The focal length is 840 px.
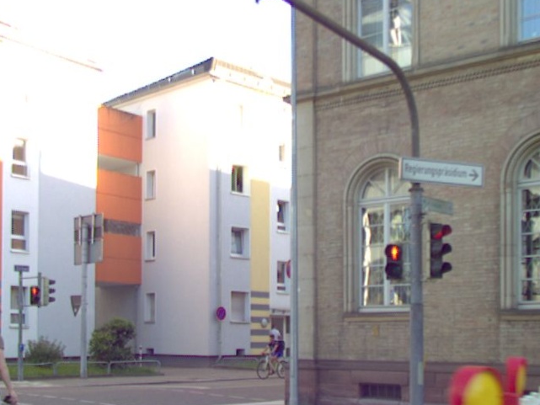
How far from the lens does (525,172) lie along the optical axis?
1441 cm

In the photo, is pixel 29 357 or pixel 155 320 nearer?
pixel 29 357

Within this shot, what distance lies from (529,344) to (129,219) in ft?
87.6

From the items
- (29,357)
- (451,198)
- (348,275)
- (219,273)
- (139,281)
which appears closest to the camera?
(451,198)

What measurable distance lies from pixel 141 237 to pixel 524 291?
26.7 metres

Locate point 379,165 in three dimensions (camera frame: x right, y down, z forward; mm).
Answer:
(1985, -622, 15813)

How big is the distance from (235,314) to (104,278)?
6007 millimetres

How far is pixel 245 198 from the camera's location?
38.0 m

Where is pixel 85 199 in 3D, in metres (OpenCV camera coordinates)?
(-7.51, -0.09, 34.01)

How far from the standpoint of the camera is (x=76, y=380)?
26.9 m

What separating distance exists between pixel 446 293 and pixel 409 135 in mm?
2851

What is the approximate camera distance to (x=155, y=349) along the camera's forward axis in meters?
37.2

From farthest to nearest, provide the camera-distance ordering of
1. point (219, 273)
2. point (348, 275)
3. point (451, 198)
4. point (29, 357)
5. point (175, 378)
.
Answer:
point (219, 273) → point (175, 378) → point (29, 357) → point (348, 275) → point (451, 198)

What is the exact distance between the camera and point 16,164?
31591mm

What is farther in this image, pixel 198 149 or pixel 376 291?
pixel 198 149

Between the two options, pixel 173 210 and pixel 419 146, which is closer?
pixel 419 146

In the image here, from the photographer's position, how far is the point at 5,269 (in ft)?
99.9

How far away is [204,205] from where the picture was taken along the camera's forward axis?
118 feet

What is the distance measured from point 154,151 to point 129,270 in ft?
17.7

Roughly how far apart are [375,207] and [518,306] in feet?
10.7

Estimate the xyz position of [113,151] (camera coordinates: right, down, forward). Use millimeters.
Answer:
(-7028, -2183, 37795)

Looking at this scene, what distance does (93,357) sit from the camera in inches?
1144

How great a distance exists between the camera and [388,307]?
1647cm
